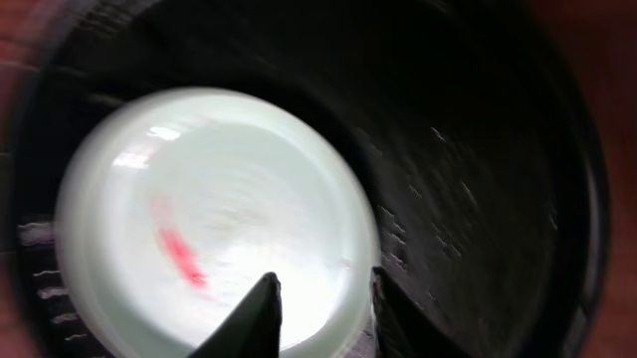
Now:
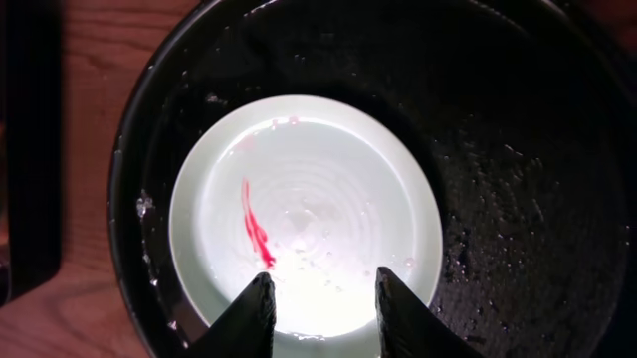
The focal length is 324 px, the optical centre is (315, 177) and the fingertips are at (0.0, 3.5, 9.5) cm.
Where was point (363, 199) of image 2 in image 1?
[292, 201]
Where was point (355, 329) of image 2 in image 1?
[308, 338]
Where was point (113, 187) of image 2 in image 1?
out of view
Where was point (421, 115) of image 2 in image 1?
[347, 108]
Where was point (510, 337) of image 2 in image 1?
[449, 326]
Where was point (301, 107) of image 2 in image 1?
[214, 106]
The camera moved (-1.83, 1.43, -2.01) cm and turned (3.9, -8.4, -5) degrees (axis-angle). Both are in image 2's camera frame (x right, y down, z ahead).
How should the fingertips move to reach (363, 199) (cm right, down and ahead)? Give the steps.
Match in image 1: (292, 201)
Lens distortion: small
Without the rotation = (292, 201) rotated by (-3.9, 8.4, 5) degrees = (337, 223)
Disparity in x = 337 - 363 = -26 px
Pixels from centre = 337 - 315 = 22 px
Depth = (focal length * move right - pixels from centre * move ahead) / disparity = (324 * (-1.83) - 22 * (-2.01)) / (-26) = (-592.92 - (-44.22)) / (-26) = -548.7 / (-26) = 21.1 cm
Right of the camera = (x - centre x) * depth / focal length = (363 - 315) * 21.1 / 324 = 3.1 cm
Down from the camera = (y - centre y) * depth / focal length = (199 - 177) * 21.1 / 324 = 1.4 cm
Offset = (right, down, depth) - fingertips = (3.1, 1.4, 21.1) - (0.0, 3.5, 9.5) = (3.1, -2.1, 11.6) cm
Would closing now pinch that exact spot? no
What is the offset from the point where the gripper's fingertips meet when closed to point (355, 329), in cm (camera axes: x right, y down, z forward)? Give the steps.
Match in image 1: (308, 338)
Lens distortion: small
Without the rotation = (308, 338) rotated by (-3.9, 8.4, 5) degrees = (341, 368)
Disparity in y = 368 - 329 = 39 px
Pixels from centre = 368 - 177 = 191 px
Depth = (focal length * move down - pixels from centre * move ahead) / disparity = (324 * 1.43 - 191 * (-2.01)) / 39 = (463.32 - (-383.91)) / 39 = 847.23 / 39 = 21.7 cm
Right of the camera = (x - centre x) * depth / focal length = (355 - 315) * 21.7 / 324 = 2.7 cm
Down from the camera = (y - centre y) * depth / focal length = (329 - 177) * 21.7 / 324 = 10.2 cm
Offset = (right, down, depth) - fingertips = (2.7, 10.2, 21.7) - (0.0, 3.5, 9.5) = (2.7, 6.7, 12.2) cm
Would closing now pinch that exact spot? no
